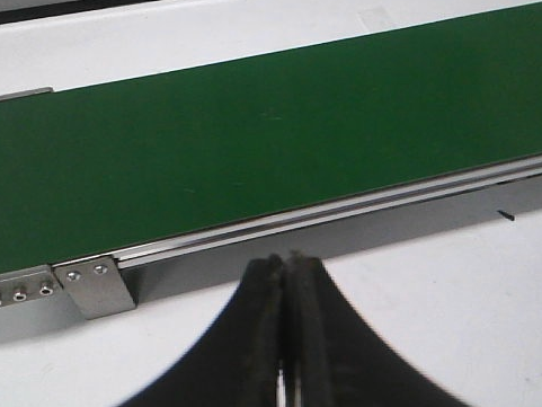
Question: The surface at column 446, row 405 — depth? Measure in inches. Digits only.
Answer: 2.7

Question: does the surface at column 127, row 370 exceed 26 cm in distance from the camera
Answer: yep

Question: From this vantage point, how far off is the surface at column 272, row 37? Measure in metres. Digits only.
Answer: 0.550

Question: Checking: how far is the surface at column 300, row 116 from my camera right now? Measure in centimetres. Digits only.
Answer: 38.9

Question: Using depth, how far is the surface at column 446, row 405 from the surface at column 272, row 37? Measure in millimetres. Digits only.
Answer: 520

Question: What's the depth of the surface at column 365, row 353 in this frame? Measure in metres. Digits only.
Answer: 0.081

